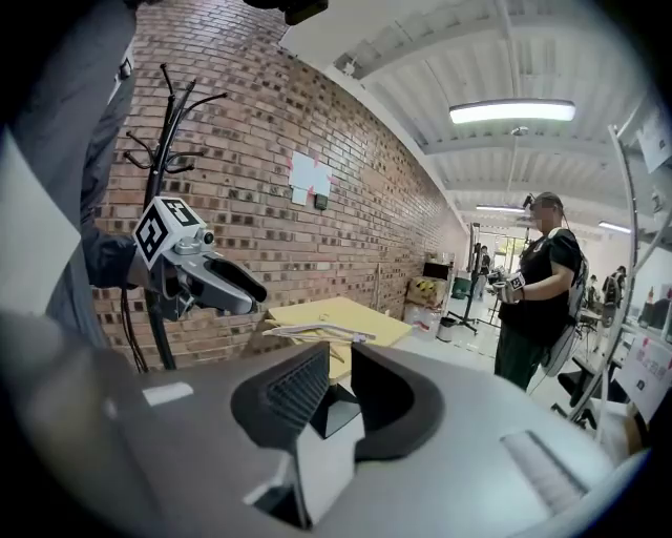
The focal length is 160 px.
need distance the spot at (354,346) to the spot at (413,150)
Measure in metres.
2.35 meters.
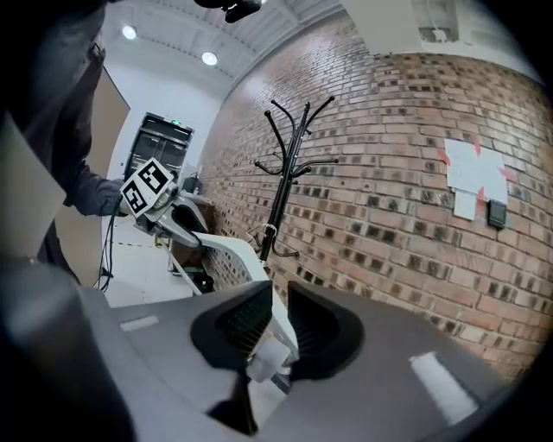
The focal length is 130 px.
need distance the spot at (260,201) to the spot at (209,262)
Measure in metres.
1.17 meters.
